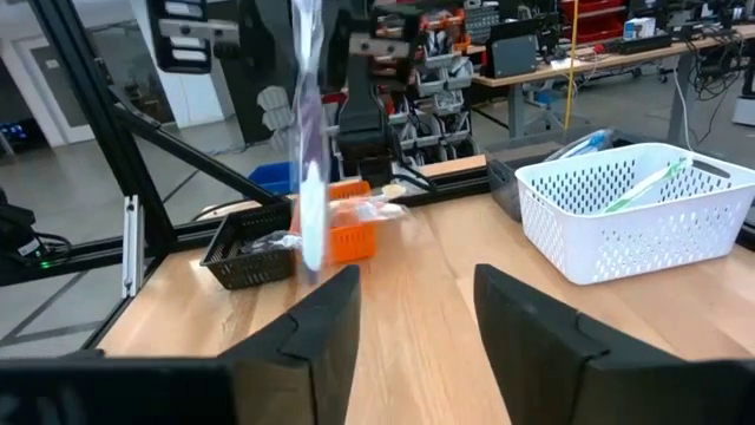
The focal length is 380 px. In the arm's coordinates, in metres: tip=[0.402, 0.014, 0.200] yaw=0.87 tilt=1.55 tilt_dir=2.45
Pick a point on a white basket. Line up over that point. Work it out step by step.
White basket: at (677, 228)
Going straight down, the gripper lands: below the image
Offset right in the image ≈ 0.250 m
Offset up in the image ≈ 0.233 m
Image right, in the arm's axes = (cos(yaw), sin(yaw)) = (cos(0.87), sin(0.87)) = (0.645, 0.764)
Image up, in the arm's axes = (-sin(yaw), cos(yaw)) = (-0.764, 0.645)
Move = offset right × image right + offset up × image up = 0.250 × (0.645, 0.764) + 0.233 × (-0.764, 0.645) = (-0.017, 0.341) m
Goal = tip + move = (0.402, 0.014) + (-0.017, 0.341) = (0.385, 0.355) m
Length of the move = √((-0.017)² + 0.341²) = 0.341 m
Lined up to begin with (within 0.02 m)? 0.341 ≥ 0.02, so no
